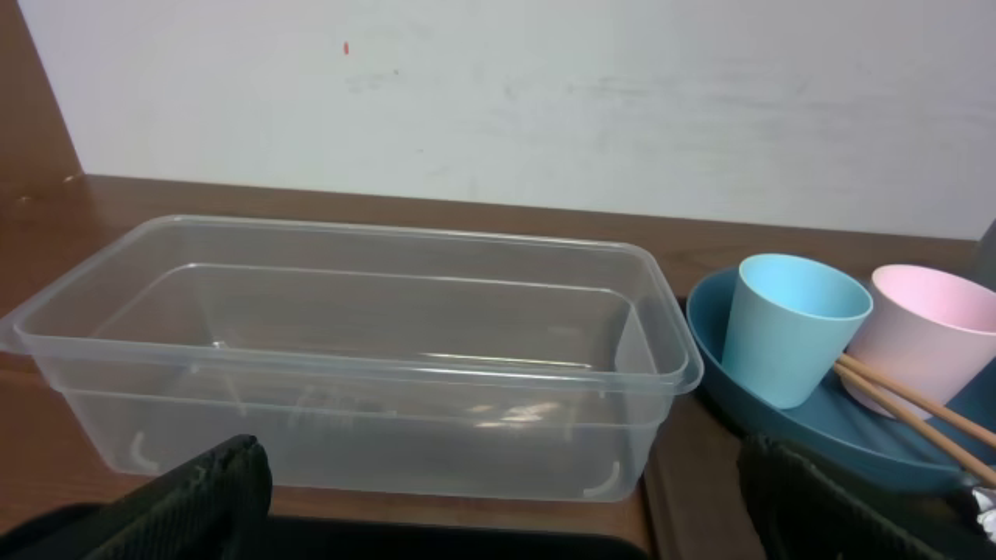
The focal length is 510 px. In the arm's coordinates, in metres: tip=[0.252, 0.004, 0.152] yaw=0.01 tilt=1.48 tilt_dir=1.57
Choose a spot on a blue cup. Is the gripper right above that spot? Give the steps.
Blue cup: pixel (797, 350)
Going straight down, the gripper lands: below the picture
Gap right in the picture ≈ 0.183 m
Gap up in the picture ≈ 0.168 m
Picture right, in the arm's axes = (cos(yaw), sin(yaw)) = (cos(0.01), sin(0.01)) = (1.000, 0.010)
Picture up, in the arm's axes = (-sin(yaw), cos(yaw)) = (-0.010, 1.000)
Move = gap right × picture right + gap up × picture up = 0.183 × (1.000, 0.010) + 0.168 × (-0.010, 1.000) = (0.181, 0.170) m
New position = tip + move = (0.252, 0.004) + (0.181, 0.170) = (0.433, 0.174) m
Distance to move = √(0.181² + 0.170²) = 0.248 m
Lined up (within 0.02 m)? 0.248 ≥ 0.02, so no
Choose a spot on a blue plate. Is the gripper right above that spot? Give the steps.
Blue plate: pixel (873, 430)
Going straight down, the gripper lands: below the picture
Gap right in the picture ≈ 0.255 m
Gap up in the picture ≈ 0.164 m
Picture right, in the arm's axes = (cos(yaw), sin(yaw)) = (cos(0.01), sin(0.01)) = (1.000, 0.010)
Picture up, in the arm's axes = (-sin(yaw), cos(yaw)) = (-0.010, 1.000)
Move = gap right × picture right + gap up × picture up = 0.255 × (1.000, 0.010) + 0.164 × (-0.010, 1.000) = (0.253, 0.167) m
New position = tip + move = (0.252, 0.004) + (0.253, 0.167) = (0.505, 0.171) m
Distance to move = √(0.253² + 0.167²) = 0.303 m
Lined up (within 0.02 m)? 0.303 ≥ 0.02, so no
